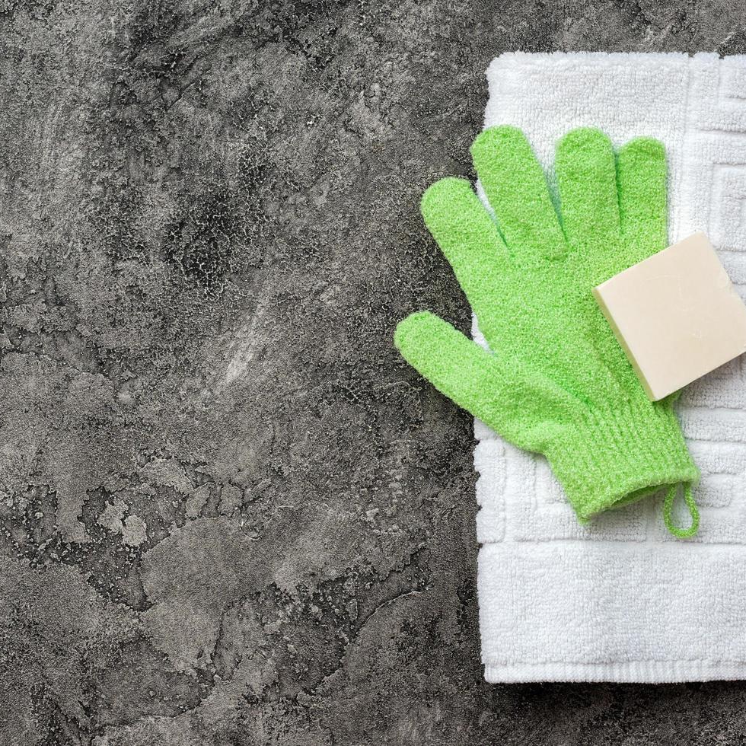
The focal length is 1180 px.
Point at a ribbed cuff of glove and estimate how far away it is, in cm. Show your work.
Pixel: (621, 459)
Edges: (556, 478), (684, 441)
Span in pixels = √((684 - 556)² + (478 - 441)²) = 133 px
Real span ≈ 6.5 cm
Depth = focal length × real span / span in pixels = 1180 × 6.5 / 133 = 57.7 cm
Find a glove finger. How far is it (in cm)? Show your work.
Pixel: (482, 380)
Edges: (398, 326), (552, 427)
Span in pixels = √((552 - 398)² + (427 - 326)²) = 184 px
Real span ≈ 9.2 cm
Depth = focal length × real span / span in pixels = 1180 × 9.2 / 184 = 59.0 cm
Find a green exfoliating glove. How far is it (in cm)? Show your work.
Pixel: (556, 314)
Edges: (509, 126), (597, 512)
Span in pixels = √((597 - 509)² + (512 - 126)²) = 396 px
Real span ≈ 19.8 cm
Depth = focal length × real span / span in pixels = 1180 × 19.8 / 396 = 59.0 cm
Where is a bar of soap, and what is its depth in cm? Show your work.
Pixel: (677, 316)
Edges: (651, 257), (704, 374)
Span in pixels = √((704 - 651)² + (374 - 257)²) = 128 px
Real span ≈ 6.2 cm
Depth = focal length × real span / span in pixels = 1180 × 6.2 / 128 = 57.2 cm
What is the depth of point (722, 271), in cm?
57.5
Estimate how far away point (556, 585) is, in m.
0.592
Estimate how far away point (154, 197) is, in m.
0.612
